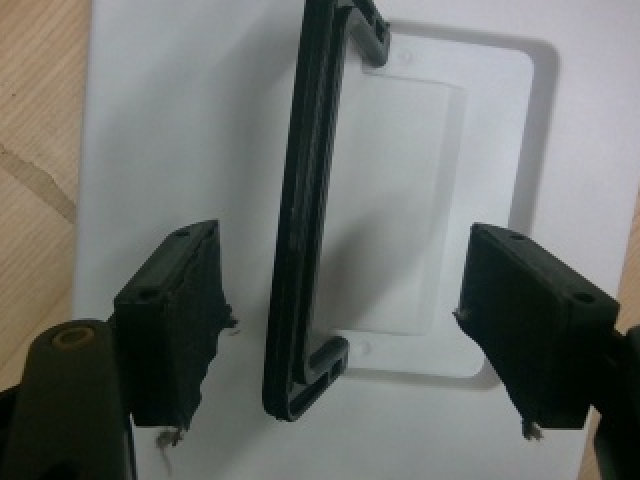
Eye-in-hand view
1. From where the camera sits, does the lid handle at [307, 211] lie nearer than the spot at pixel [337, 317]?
Yes
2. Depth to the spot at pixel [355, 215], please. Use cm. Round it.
The spot at pixel [355, 215] is at a depth of 14 cm.
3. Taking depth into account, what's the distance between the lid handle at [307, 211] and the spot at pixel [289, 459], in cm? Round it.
The spot at pixel [289, 459] lies at a distance from the lid handle at [307, 211] of about 10 cm.
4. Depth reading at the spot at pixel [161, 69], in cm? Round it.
The depth at the spot at pixel [161, 69] is 14 cm.
